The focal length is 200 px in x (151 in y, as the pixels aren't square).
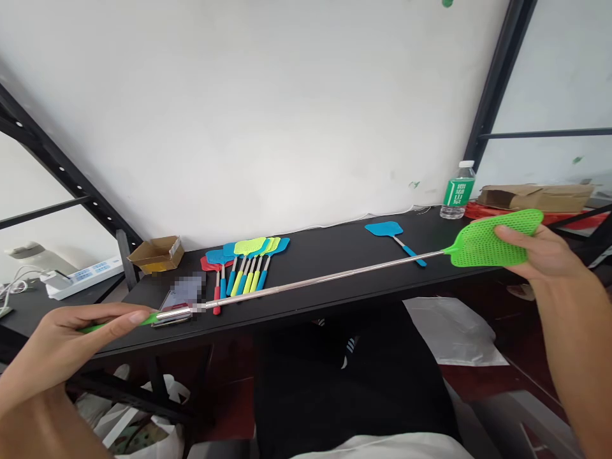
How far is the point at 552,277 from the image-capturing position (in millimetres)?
250

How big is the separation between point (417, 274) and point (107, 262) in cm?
90.9

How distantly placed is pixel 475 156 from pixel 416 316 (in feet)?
3.361

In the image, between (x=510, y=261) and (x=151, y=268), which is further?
(x=151, y=268)

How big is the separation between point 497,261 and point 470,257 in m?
0.044

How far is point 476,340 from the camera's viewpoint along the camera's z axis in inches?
35.46

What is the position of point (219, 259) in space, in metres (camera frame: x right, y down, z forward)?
(-0.260, 0.120, 0.608)

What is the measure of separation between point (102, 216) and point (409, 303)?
1473 millimetres

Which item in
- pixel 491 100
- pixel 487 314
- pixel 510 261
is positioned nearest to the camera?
pixel 510 261

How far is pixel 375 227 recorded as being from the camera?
67.3 cm

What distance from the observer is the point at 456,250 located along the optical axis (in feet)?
0.852

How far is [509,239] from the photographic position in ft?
0.786

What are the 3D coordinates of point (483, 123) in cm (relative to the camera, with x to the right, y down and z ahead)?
(52.4, -41.6, 60.9)

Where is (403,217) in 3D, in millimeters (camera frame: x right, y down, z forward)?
(368, -62, 768)

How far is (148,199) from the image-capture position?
0.606 meters

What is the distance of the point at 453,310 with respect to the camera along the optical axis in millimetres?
1062

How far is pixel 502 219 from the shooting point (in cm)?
24.3

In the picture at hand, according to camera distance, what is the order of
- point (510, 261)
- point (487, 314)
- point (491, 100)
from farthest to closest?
point (487, 314) > point (491, 100) > point (510, 261)

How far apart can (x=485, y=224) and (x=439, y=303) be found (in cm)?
116.6

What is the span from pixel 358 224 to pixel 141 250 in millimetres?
720

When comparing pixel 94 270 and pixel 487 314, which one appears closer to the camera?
pixel 94 270

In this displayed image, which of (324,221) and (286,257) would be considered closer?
(286,257)

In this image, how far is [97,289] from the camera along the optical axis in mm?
571
